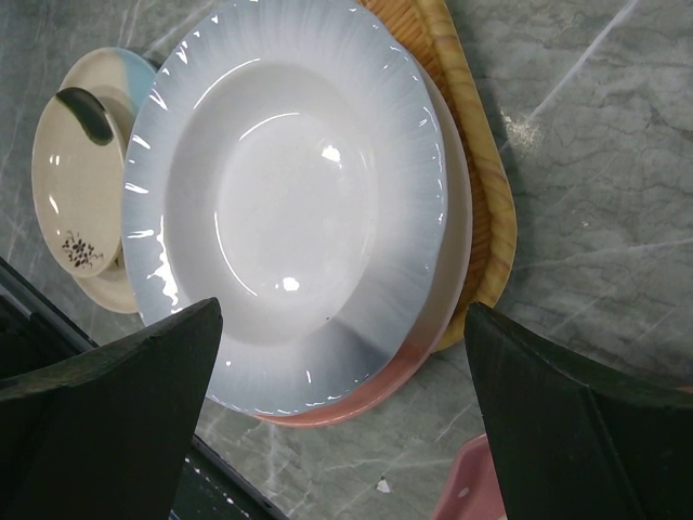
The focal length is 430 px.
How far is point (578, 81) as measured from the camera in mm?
175

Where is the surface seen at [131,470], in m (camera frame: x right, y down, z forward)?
(-0.049, 0.046, 0.092)

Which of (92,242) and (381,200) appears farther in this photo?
(92,242)

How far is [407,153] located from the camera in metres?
0.148

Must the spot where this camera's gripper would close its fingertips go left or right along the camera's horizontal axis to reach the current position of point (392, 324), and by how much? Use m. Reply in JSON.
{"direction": "right", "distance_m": 0.019}

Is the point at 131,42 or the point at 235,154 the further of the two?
the point at 131,42

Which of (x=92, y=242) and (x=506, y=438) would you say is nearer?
(x=506, y=438)

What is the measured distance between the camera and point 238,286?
0.223 meters

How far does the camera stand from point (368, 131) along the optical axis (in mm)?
159

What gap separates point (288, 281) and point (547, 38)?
158 millimetres

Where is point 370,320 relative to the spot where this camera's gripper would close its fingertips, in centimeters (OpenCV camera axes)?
(1.1, 0.4, 0.7)

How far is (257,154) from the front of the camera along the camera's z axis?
0.216 meters

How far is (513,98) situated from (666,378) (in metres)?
0.133

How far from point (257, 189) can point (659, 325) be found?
190 mm

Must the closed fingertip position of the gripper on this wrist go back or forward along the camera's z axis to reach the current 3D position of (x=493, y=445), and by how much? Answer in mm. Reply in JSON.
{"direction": "back", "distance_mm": 32}

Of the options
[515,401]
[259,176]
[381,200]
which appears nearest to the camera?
[515,401]

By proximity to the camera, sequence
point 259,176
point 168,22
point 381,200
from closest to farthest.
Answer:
1. point 381,200
2. point 259,176
3. point 168,22

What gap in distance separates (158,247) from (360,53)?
0.141 metres

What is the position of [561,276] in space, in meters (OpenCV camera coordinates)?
(0.091, 0.008, 0.186)

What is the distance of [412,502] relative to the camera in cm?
23.9

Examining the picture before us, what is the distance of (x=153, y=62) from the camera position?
0.317m

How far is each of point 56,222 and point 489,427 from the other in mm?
406

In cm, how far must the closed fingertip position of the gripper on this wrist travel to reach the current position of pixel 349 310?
1.5

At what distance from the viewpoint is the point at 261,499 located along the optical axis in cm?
30.7

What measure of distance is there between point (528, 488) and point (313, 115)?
164mm

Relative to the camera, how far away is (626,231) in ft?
0.563

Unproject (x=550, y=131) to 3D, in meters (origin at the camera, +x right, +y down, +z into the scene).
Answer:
(0.084, -0.054, 0.182)
